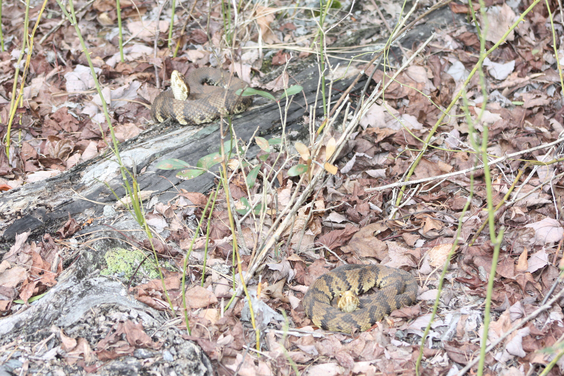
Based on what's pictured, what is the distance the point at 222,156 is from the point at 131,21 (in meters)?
4.51

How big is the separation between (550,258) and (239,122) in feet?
9.94

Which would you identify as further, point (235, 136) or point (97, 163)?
point (97, 163)

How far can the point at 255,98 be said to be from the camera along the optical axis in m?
4.77

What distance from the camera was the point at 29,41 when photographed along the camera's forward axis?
3.75 metres

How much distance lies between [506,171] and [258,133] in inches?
97.6

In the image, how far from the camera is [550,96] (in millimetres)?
4680

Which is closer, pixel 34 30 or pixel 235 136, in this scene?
pixel 235 136

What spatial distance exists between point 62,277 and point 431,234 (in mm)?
2850

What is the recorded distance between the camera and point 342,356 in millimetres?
2457

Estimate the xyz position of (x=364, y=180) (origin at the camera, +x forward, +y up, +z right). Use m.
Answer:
(3.89, 0.07, 0.80)

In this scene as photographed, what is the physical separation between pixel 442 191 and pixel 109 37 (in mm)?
5003

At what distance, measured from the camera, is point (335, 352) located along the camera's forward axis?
252 cm

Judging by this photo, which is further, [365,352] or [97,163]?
[97,163]

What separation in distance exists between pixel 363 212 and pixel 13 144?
11.8 ft

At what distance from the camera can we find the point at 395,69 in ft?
16.1

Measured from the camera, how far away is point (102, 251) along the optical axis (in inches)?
114

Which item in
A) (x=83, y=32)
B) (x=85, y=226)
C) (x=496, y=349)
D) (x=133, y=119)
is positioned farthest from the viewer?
(x=83, y=32)

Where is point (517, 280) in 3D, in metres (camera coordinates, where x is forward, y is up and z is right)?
(2.84, -0.65, 1.67)

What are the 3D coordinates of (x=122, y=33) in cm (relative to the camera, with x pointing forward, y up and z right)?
(588, 227, -233)

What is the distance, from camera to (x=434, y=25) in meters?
5.45

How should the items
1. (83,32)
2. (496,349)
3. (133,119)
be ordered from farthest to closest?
(83,32), (133,119), (496,349)

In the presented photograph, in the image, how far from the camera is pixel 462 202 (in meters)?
3.61
